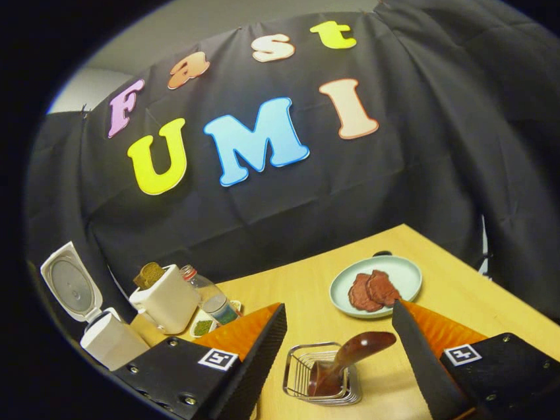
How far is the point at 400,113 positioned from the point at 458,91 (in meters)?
0.258

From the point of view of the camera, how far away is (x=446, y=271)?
1.016 feet

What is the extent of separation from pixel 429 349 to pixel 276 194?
733mm

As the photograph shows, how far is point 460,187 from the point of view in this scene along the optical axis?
0.500m

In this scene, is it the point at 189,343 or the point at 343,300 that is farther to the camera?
the point at 343,300

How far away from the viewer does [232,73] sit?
73.4 cm

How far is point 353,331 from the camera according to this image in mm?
304

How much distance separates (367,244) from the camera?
587mm

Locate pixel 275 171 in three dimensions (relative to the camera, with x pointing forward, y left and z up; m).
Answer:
(0.763, 0.021, 0.156)

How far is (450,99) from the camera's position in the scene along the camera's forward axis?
44.2cm

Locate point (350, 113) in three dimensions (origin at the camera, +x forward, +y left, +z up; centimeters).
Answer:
(69.6, -24.2, 41.7)

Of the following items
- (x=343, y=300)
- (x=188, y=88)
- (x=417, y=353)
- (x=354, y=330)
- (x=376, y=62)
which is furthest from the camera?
(x=188, y=88)

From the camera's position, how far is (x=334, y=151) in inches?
28.51

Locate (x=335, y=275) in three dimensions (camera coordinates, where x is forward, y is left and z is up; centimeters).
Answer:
(50.8, -13.5, -19.3)

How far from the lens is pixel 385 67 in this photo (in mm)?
617

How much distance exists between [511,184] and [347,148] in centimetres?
58.8

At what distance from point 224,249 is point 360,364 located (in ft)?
2.284

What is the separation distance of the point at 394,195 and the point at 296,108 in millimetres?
530

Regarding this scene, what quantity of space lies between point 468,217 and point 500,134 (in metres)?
0.338

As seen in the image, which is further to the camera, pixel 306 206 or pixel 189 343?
pixel 306 206

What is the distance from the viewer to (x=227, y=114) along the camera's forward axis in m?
0.757

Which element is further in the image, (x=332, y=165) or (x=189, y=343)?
(x=332, y=165)

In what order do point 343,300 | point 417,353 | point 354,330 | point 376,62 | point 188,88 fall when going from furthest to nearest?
point 188,88
point 376,62
point 343,300
point 354,330
point 417,353
